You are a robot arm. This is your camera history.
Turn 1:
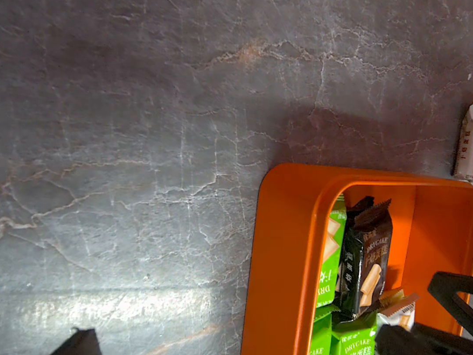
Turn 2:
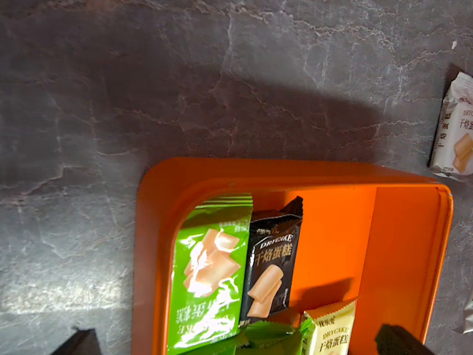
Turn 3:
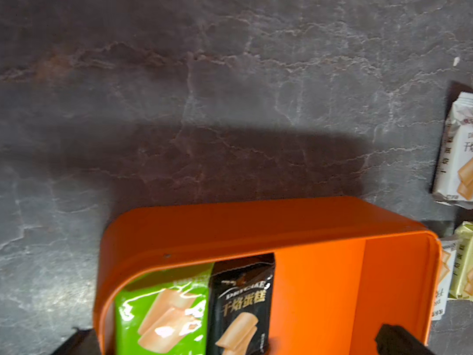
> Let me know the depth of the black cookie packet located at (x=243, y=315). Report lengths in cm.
~17.5 centimetres
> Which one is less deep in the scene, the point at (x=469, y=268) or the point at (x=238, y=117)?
The point at (x=238, y=117)
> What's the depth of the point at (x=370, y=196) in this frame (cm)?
~22.3 centimetres
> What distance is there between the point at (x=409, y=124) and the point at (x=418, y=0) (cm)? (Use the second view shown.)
~8.8 centimetres
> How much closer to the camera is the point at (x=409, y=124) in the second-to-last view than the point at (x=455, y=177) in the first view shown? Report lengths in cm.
7.7 centimetres
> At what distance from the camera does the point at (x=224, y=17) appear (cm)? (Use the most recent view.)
~15.7 centimetres
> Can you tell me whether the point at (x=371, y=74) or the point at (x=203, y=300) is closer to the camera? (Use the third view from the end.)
The point at (x=203, y=300)
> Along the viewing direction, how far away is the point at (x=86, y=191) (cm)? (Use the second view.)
~14.3 centimetres
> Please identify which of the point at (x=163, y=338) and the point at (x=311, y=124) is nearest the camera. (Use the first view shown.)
The point at (x=163, y=338)
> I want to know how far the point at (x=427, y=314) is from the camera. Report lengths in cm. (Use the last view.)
~18.0 centimetres
